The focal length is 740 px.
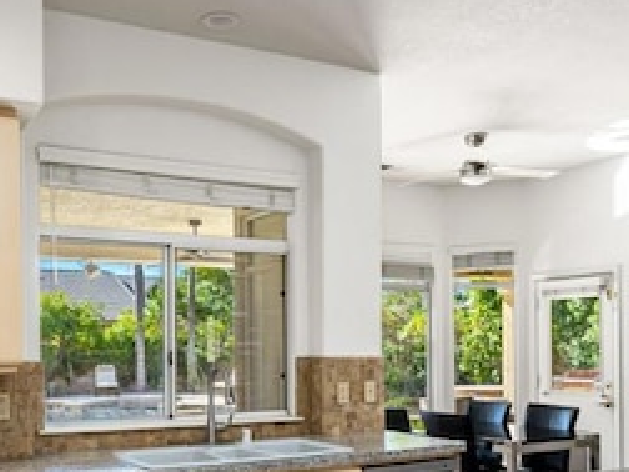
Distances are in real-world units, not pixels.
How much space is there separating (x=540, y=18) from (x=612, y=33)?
19.3 inches

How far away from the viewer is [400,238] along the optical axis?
739 centimetres

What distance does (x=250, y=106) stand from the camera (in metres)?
3.88

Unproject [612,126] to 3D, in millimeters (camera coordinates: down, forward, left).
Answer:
(-732, 5869, -2063)

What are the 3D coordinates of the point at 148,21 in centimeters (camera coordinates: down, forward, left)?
(-99, 352, 79)

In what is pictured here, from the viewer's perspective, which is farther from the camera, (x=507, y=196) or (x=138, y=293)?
(x=507, y=196)

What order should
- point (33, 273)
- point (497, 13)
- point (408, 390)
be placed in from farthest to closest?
point (408, 390) → point (497, 13) → point (33, 273)

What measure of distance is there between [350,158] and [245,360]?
1.24 metres

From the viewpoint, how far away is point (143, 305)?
358cm

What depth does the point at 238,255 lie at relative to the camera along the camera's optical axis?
13.0 feet

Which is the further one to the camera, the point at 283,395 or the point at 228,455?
the point at 283,395

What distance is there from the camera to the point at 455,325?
7.53 meters

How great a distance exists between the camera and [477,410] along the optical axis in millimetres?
6097

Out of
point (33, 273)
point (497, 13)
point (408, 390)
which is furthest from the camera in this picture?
point (408, 390)

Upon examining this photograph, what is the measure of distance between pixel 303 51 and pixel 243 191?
0.77m

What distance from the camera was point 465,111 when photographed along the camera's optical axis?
5293 mm

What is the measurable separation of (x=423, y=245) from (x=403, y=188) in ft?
1.94

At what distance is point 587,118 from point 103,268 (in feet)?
12.1

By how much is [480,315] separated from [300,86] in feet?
13.8

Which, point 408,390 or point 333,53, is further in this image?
point 408,390

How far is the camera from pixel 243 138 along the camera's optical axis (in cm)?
399

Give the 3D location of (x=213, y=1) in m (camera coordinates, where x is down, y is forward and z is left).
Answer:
(-1.01, 3.37, 0.47)

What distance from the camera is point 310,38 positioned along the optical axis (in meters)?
3.85
